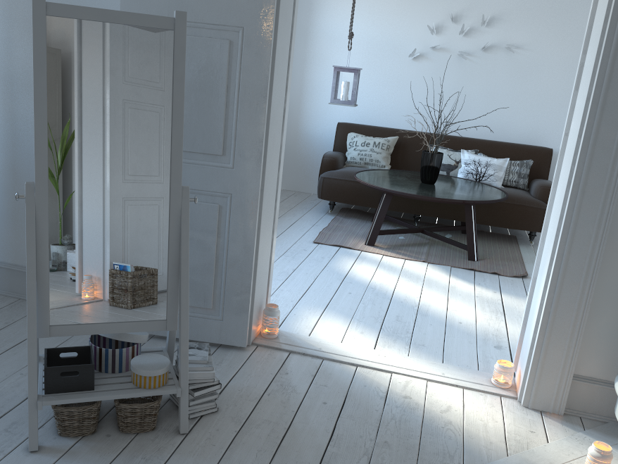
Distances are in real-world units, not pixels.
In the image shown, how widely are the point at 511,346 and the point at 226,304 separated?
63.2 inches

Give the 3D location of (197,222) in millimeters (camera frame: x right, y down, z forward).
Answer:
(-516, -45, 2878)

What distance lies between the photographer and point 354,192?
587 cm

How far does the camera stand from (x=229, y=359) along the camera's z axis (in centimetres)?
292

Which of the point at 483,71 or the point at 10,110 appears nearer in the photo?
the point at 10,110

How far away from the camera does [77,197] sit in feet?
6.97

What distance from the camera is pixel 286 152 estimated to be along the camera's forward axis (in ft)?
22.8

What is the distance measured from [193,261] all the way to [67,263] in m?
0.83

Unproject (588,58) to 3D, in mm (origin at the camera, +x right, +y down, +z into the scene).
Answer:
(1143, -709, 2605)

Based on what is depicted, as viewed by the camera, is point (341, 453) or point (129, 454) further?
point (341, 453)

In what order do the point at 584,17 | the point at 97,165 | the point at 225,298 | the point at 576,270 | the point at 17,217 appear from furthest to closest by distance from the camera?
the point at 584,17 > the point at 17,217 > the point at 225,298 > the point at 576,270 > the point at 97,165

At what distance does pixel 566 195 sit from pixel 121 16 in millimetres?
1843

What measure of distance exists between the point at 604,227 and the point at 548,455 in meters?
0.93

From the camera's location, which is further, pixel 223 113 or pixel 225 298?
pixel 225 298

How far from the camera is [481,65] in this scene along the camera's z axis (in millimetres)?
6291

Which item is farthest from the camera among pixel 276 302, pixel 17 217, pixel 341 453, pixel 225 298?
pixel 276 302

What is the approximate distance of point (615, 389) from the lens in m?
2.48

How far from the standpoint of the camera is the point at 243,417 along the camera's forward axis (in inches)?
96.7

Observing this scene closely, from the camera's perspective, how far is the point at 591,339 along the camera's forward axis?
8.89 feet

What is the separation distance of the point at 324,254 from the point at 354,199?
126 cm

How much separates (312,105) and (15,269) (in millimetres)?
4124

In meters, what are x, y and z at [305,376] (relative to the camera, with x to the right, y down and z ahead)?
(-0.02, 0.66, 2.85)

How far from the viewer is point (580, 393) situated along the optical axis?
2757mm
